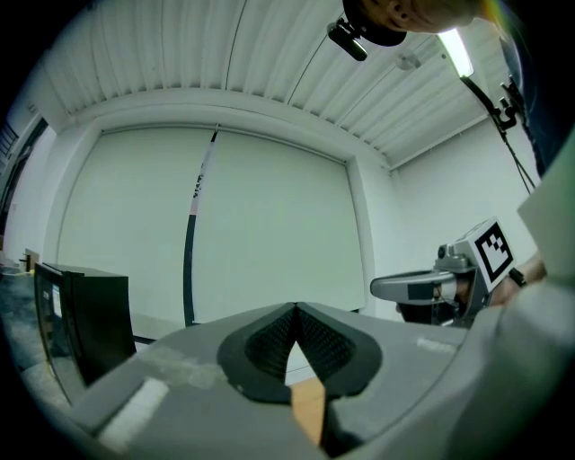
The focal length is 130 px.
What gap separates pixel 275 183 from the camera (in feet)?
4.106

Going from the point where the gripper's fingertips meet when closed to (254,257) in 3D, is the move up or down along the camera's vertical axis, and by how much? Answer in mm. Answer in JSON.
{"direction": "down", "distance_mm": 153}

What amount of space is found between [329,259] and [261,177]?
1.037 m

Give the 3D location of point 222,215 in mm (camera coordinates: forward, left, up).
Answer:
(1030, 557, 139)

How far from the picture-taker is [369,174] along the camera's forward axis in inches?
63.85

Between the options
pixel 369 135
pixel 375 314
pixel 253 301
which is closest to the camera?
pixel 253 301

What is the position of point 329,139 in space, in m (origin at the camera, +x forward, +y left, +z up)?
(1.382, -0.454, 1.092)

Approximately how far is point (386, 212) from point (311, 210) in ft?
3.659

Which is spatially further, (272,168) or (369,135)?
(369,135)

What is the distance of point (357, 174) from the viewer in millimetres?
1559

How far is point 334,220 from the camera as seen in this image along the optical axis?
1431 millimetres

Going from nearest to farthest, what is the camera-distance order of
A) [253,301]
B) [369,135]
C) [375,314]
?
[253,301] → [375,314] → [369,135]

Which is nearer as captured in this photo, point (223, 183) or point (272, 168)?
point (223, 183)

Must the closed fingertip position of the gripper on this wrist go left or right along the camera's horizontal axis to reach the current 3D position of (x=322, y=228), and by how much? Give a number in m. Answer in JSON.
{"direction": "right", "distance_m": 0.311}

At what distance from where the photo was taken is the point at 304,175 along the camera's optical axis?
4.572ft

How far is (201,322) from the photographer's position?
838 millimetres

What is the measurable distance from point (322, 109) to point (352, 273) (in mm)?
1938

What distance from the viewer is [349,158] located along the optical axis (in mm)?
1643

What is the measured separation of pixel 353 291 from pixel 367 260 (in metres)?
0.374

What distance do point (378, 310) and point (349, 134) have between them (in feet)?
7.297

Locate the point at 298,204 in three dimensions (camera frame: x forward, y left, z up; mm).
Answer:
(1304, -79, 272)

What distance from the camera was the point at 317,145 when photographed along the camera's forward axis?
1453 mm

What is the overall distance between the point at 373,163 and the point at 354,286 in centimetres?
180.0

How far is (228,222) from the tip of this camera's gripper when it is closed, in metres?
1.071

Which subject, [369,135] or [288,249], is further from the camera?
[369,135]

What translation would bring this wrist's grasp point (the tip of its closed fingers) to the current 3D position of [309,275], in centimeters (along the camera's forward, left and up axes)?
(110.3, -16.6, -34.8)

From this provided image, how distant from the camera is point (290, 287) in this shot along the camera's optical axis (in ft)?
3.707
